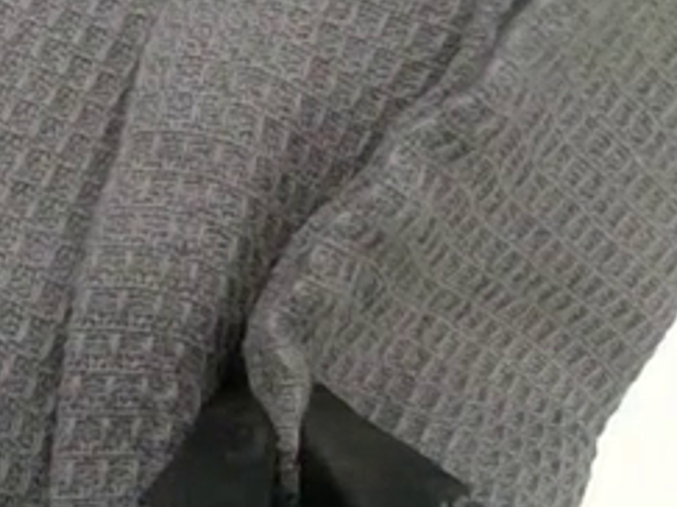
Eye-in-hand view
Determine the distance from point (344, 388) to point (299, 110).
a: 75 mm b: 36 mm c: 17 mm d: 8 mm
b

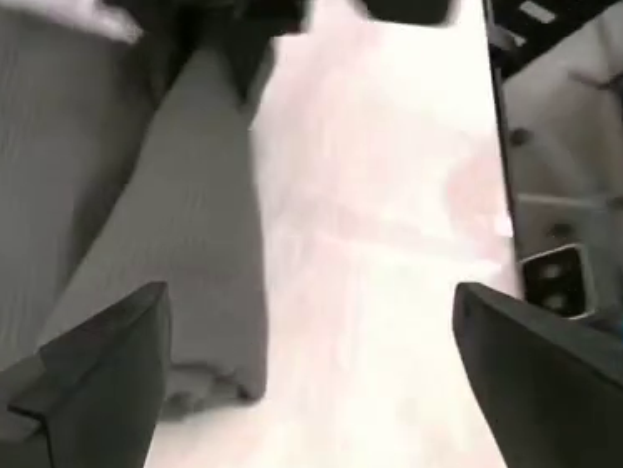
Determine the distance from point (374, 67) to point (116, 201).
a: 97 mm b: 210 mm
b

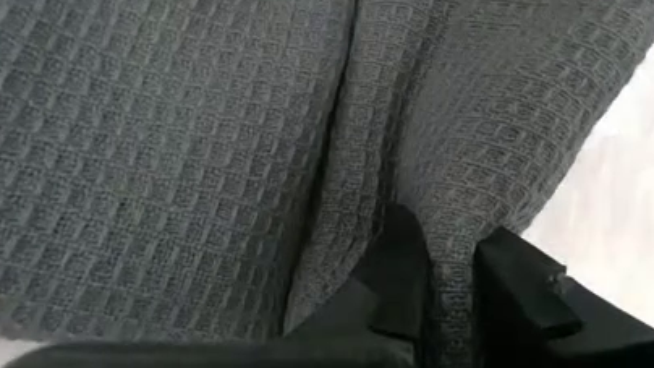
Determine the distance from point (369, 307) to point (219, 26).
a: 77 mm b: 246 mm c: 138 mm d: 43 mm
a

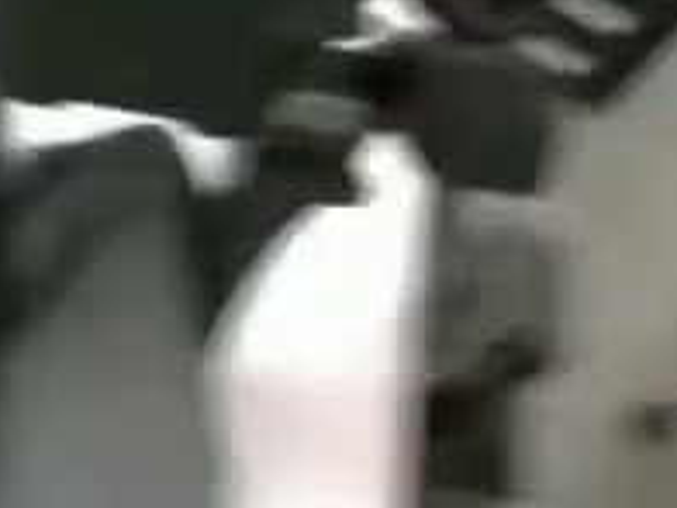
Determine the distance from point (291, 8) to point (392, 260).
a: 656 mm b: 174 mm c: 338 mm d: 1274 mm
b

